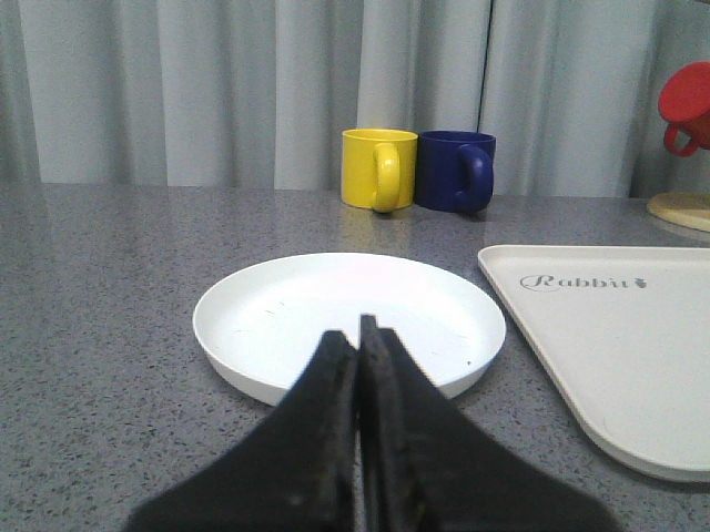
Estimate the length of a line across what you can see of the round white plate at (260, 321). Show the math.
Actual size: about 18.0 cm
Opposite edges: (196, 333), (503, 319)
Apparent size = sqrt((503 - 196)^2 + (333 - 319)^2) = 307 px
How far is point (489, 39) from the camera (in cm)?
65.1
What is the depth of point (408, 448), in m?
0.072
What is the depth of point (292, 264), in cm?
41.4
